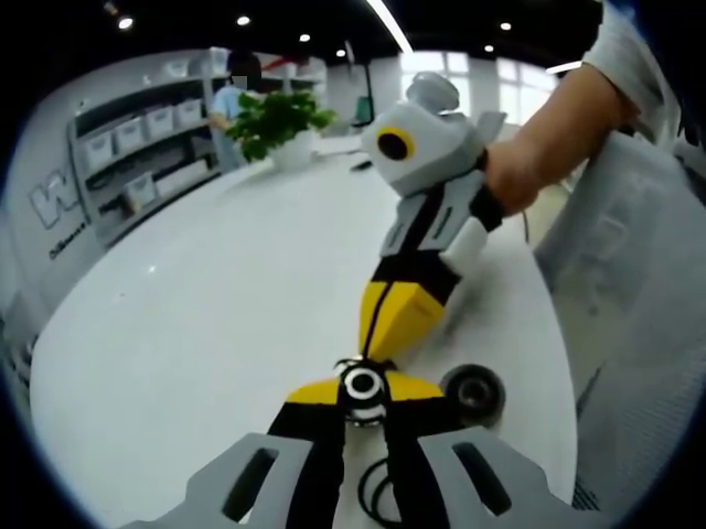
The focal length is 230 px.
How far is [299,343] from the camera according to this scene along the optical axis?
17.0 centimetres

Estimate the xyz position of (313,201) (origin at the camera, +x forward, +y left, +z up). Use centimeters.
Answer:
(41.7, 8.3, 12.8)

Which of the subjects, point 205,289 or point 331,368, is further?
point 205,289

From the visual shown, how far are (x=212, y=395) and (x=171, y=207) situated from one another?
0.940 m

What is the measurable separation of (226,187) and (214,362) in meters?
0.756

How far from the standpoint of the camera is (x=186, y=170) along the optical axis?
176.2cm

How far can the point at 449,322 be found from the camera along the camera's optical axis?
0.556ft

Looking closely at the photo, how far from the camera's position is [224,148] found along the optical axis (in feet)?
5.524

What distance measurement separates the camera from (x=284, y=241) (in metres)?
0.303

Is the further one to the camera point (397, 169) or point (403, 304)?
point (397, 169)

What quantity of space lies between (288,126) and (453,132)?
2.098 feet

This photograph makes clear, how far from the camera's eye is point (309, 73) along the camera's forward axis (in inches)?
111.49

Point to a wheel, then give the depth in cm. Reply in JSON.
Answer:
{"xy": [364, 384], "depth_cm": 12.6}

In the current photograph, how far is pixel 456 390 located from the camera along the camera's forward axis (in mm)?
108

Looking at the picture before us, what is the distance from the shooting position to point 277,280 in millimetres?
235

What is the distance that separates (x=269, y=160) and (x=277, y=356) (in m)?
1.187

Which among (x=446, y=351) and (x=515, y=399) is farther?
(x=446, y=351)

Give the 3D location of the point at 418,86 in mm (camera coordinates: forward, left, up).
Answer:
(123, -42, 128)
